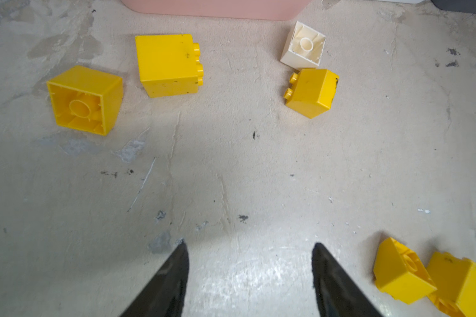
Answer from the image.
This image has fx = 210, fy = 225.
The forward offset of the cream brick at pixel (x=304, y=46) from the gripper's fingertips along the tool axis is 15 centimetres.
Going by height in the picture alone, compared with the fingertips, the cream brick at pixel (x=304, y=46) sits higher.
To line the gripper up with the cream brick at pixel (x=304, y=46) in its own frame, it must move 7 centimetres up.
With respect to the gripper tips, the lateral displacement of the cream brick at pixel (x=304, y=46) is 5 centimetres right.
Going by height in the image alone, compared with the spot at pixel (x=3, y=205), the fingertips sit lower.
